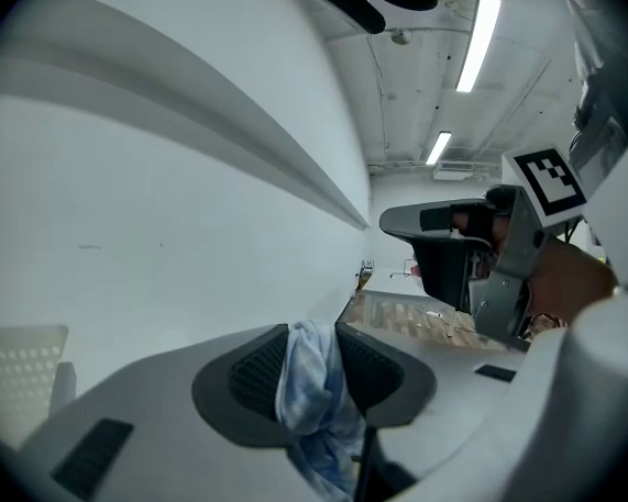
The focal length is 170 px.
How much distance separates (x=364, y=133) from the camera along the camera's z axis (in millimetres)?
2566

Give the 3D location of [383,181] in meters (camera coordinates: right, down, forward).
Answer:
(1.980, -1.959, 4.325)

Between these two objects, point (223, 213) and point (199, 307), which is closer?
point (199, 307)

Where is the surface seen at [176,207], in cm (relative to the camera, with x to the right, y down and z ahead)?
(-37.2, -11.8, 36.1)

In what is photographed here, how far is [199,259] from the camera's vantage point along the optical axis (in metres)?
0.44

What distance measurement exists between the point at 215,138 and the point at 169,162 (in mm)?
189

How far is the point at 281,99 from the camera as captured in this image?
48.1 cm

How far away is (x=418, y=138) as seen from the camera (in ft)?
8.43

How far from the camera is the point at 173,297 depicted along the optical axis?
0.36 metres

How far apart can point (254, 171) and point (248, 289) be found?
1.619 ft

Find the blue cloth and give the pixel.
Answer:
[309,389]

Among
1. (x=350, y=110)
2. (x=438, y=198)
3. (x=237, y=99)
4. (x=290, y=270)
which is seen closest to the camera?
(x=237, y=99)

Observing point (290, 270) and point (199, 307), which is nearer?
point (199, 307)

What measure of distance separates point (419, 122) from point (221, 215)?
3.36 m

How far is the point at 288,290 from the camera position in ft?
3.06

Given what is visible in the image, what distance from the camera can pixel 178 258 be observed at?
37.6cm

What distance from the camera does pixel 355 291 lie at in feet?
10.38

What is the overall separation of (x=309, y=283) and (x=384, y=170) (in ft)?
14.17
